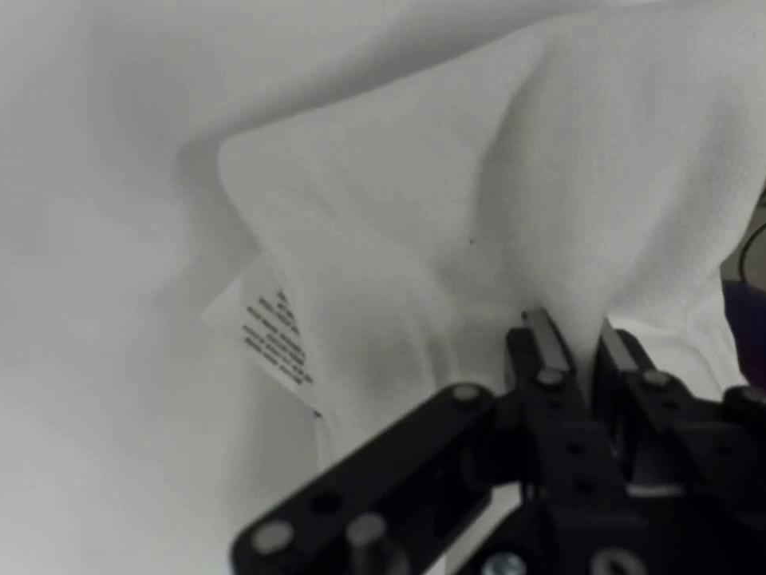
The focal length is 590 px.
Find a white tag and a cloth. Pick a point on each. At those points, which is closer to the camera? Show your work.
White tag: pixel (250, 316), depth ≈ 19.4 cm
Cloth: pixel (537, 176), depth ≈ 14.7 cm
Comparison: 14.7 < 19.4
Closer to the camera: cloth
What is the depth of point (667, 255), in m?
0.15
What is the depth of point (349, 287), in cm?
15.8
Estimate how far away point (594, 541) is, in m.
0.07
